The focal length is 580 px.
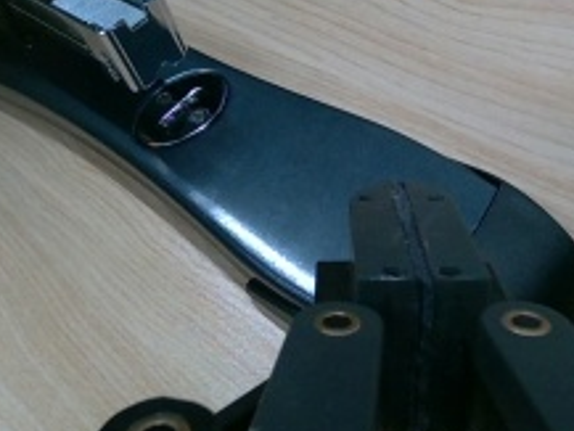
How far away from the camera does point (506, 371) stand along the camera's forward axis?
0.060 m

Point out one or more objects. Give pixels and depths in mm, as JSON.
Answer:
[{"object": "metal staple magazine", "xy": [107, 17], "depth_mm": 136}]

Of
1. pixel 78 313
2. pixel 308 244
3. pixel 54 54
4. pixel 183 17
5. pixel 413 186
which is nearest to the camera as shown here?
pixel 413 186

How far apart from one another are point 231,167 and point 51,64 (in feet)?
0.244

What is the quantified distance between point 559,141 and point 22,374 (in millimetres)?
141

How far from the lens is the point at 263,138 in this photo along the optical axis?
0.144 metres

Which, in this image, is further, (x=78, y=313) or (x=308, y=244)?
(x=78, y=313)

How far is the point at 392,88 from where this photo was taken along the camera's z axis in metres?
0.163

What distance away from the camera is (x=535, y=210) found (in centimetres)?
11.4

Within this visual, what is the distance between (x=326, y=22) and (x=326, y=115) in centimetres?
5.9

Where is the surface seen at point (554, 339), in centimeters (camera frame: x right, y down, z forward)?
(3.1, 1.4, 6.4)

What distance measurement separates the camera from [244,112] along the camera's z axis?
150mm

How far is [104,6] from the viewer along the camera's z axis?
0.455 feet

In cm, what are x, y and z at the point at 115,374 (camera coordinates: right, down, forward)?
(-3.8, 3.5, 13.5)

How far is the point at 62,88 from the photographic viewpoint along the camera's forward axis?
0.171 meters

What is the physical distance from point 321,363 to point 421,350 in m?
0.019

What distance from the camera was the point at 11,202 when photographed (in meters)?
0.176

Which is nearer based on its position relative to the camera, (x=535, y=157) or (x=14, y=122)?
(x=535, y=157)
